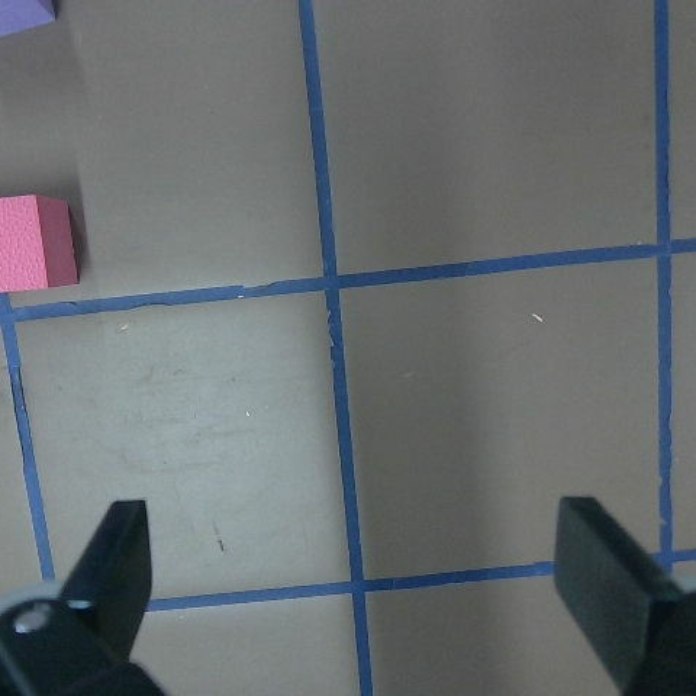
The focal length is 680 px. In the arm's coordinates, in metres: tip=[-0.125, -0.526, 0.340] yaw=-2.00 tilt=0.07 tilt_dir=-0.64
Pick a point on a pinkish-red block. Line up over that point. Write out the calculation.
Pinkish-red block: at (9, 242)
Going straight down, the gripper lands at: (323, 333)
Gap right in the picture ≈ -0.199 m
Gap up in the picture ≈ 0.069 m
Picture right, in the arm's axes = (cos(yaw), sin(yaw)) = (cos(-2.00), sin(-2.00)) = (-0.416, -0.909)
Picture up, in the arm's axes = (-sin(yaw), cos(yaw)) = (0.909, -0.416)
Move = gap right × picture right + gap up × picture up = -0.199 × (-0.416, -0.909) + 0.069 × (0.909, -0.416) = (0.146, 0.152) m
New position = tip + move = (-0.125, -0.526) + (0.146, 0.152) = (0.021, -0.374) m
Length of the move = √(0.146² + 0.152²) = 0.211 m
Lined up before moving (within 0.02 m)? 0.211 ≥ 0.02, so no
